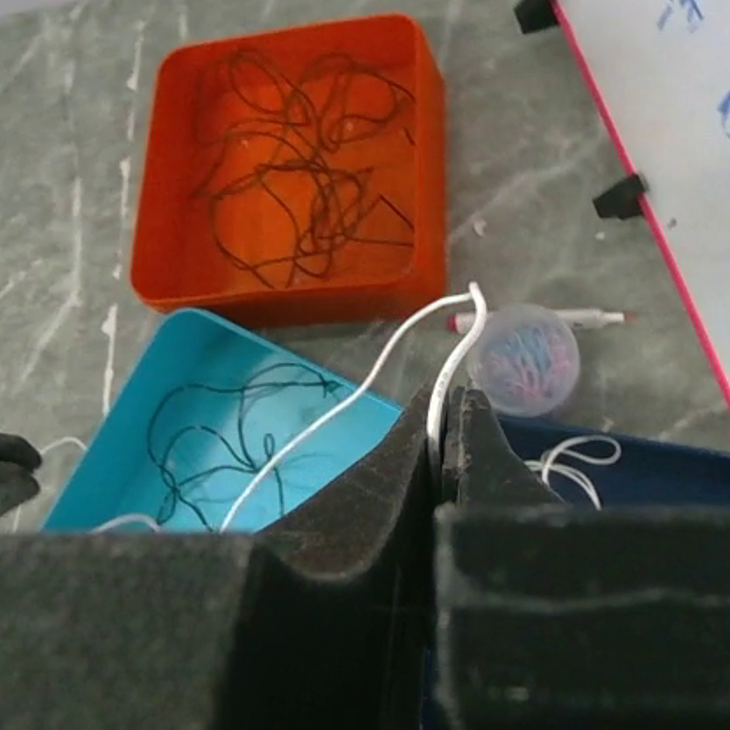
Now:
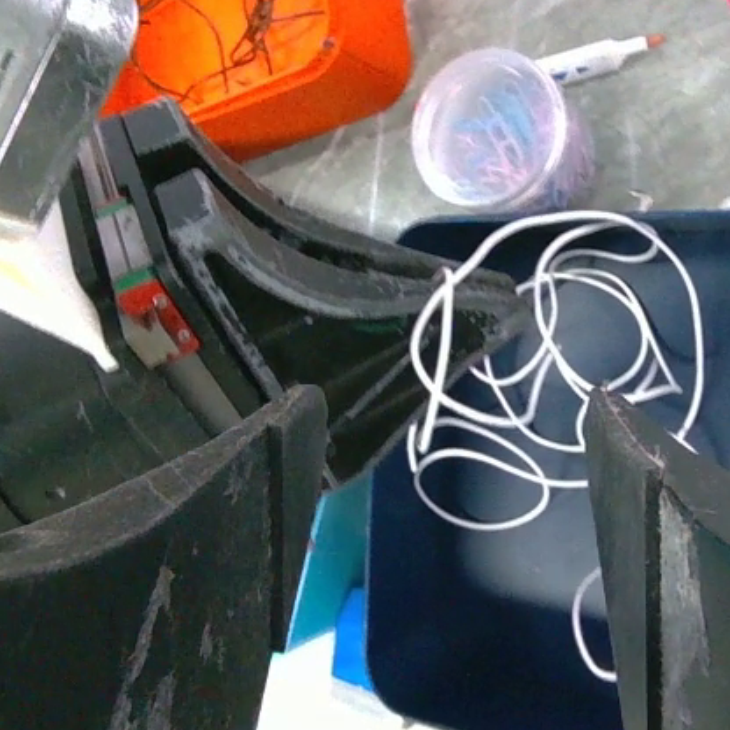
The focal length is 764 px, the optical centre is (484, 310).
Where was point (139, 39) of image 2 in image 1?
[206, 207]
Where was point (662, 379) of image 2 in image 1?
hidden
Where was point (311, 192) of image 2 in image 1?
[343, 362]
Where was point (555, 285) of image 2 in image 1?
[547, 472]
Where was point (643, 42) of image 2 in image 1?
[621, 317]
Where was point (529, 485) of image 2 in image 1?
hidden
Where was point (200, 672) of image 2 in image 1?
on the gripper
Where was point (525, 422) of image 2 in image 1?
hidden
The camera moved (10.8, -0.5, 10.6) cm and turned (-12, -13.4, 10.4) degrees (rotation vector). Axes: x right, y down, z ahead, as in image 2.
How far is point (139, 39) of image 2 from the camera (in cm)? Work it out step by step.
Same point in image 1: (206, 207)
Lens distortion: small
Corrected for the turn = (206, 207) rotated by (12, 13.4, -10.4) degrees = (360, 85)
Disparity in x = 360 - 139 = 221 px
Pixels from centre = 360 - 484 = -124 px
Depth = (focal length · move right - pixels from centre · move ahead) / disparity = (764 · 10.8 - (-124) · 10.6) / 221 = (8251.2 - (-1314.4)) / 221 = 9565.6 / 221 = 43.3 cm
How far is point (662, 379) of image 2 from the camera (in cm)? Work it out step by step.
Same point in image 1: hidden, so can't triangulate
Estimated depth ≈ 29.3 cm
